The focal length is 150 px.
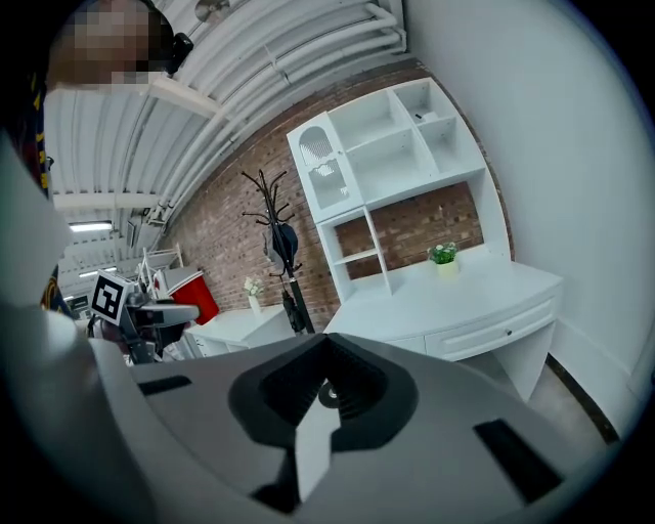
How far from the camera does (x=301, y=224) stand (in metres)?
1.264

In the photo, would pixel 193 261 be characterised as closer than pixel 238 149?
No

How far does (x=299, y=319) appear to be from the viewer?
0.958m

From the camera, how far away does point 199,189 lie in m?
1.739

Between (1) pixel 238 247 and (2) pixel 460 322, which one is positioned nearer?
(2) pixel 460 322

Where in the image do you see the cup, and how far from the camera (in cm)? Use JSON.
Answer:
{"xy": [194, 298], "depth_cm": 20.5}

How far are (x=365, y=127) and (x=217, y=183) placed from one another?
1.783 metres

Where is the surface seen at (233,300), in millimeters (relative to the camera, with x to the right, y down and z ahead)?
(-1188, 511, 1742)

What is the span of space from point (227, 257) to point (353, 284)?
1504 millimetres

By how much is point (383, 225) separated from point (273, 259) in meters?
0.772

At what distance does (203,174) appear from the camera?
1.526m

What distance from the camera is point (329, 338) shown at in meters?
0.097

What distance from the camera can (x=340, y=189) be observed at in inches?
31.29

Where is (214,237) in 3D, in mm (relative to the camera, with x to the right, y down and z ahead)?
(-1452, -279, 1708)

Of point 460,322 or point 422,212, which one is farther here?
point 422,212

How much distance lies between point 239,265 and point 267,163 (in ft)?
3.661

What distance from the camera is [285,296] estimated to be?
982 mm

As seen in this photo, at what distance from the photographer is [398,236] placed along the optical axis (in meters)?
1.027
